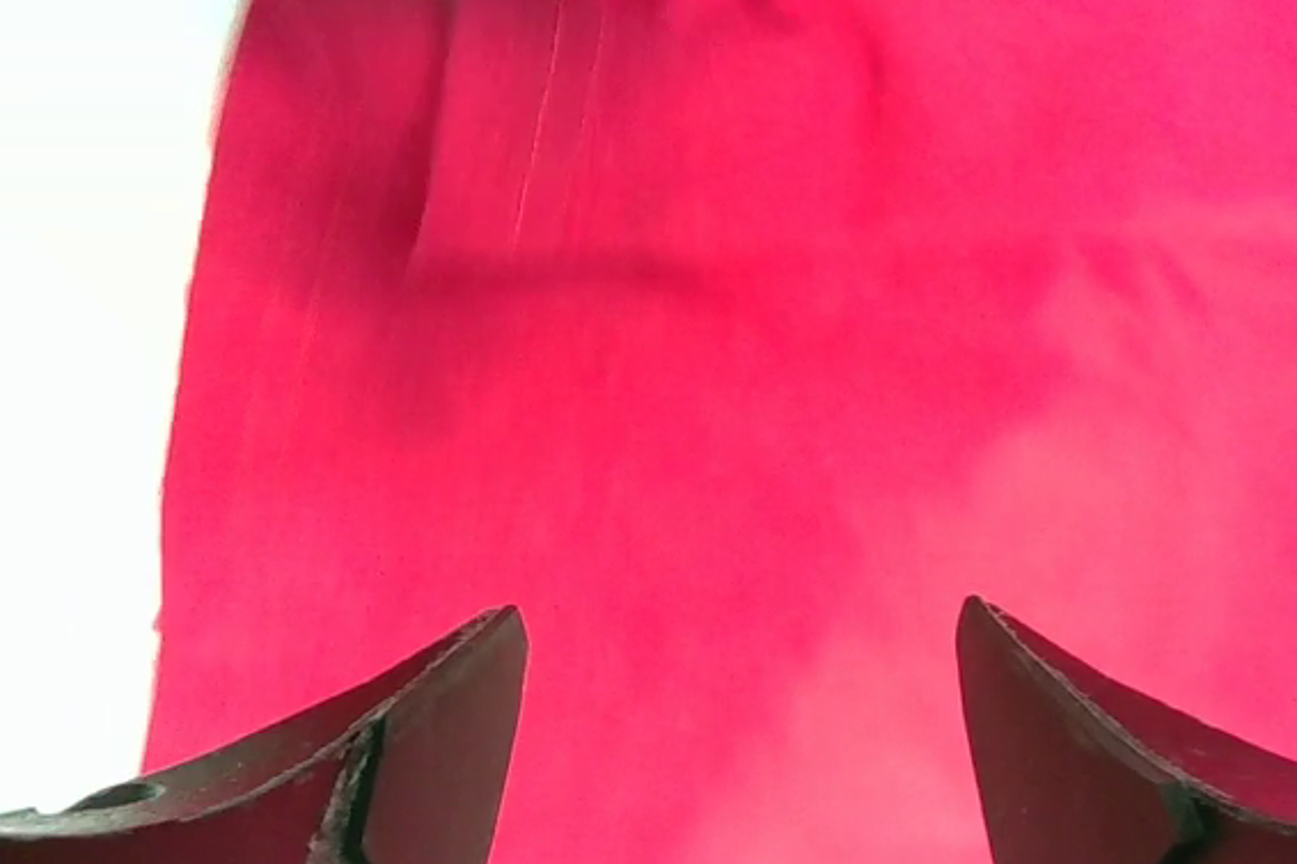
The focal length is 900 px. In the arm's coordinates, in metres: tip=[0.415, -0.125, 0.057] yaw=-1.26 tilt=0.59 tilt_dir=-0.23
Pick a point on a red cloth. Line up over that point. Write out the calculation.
Red cloth: pixel (729, 317)
Spot straight below the gripper: (663, 524)
Error right in the picture ≈ 0.014 m
Error up in the picture ≈ 0.044 m
Picture right, in the arm's axes = (cos(yaw), sin(yaw)) = (cos(-1.26), sin(-1.26)) = (0.306, -0.952)
Picture up, in the arm's axes = (-sin(yaw), cos(yaw)) = (0.952, 0.306)
Move = error right · picture right + error up · picture up = 0.014 · (0.306, -0.952) + 0.044 · (0.952, 0.306) = (0.046, 0.000) m
Target = tip + move = (0.415, -0.125) + (0.046, 0.000) = (0.461, -0.125) m
Distance to move = √(0.046² + 0.000²) = 0.046 m
Lined up already (within 0.02 m)? 0.046 ≥ 0.02, so no
